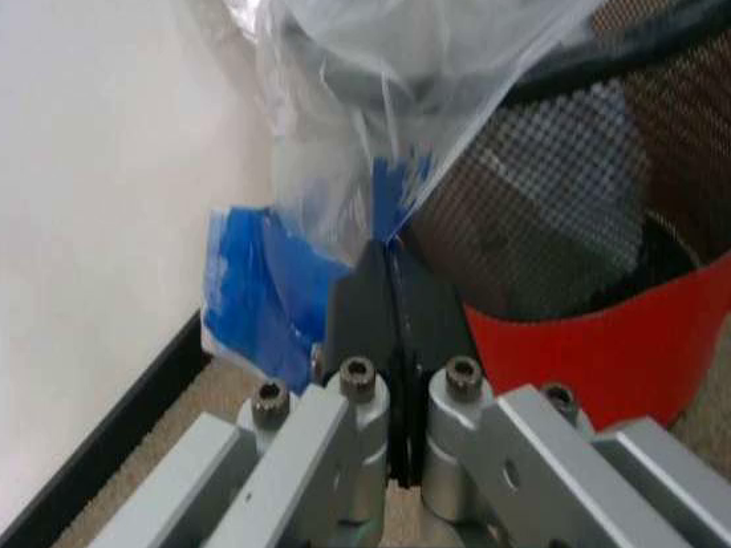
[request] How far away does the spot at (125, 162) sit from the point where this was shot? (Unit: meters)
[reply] 0.378m.
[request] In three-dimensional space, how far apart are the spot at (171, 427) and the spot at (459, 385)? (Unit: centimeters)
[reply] 47.0cm.
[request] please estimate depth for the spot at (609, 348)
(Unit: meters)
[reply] 0.215m.
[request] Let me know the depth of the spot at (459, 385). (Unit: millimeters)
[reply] 88mm.
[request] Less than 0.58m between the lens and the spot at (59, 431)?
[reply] Yes.
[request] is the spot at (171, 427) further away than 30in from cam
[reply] No.
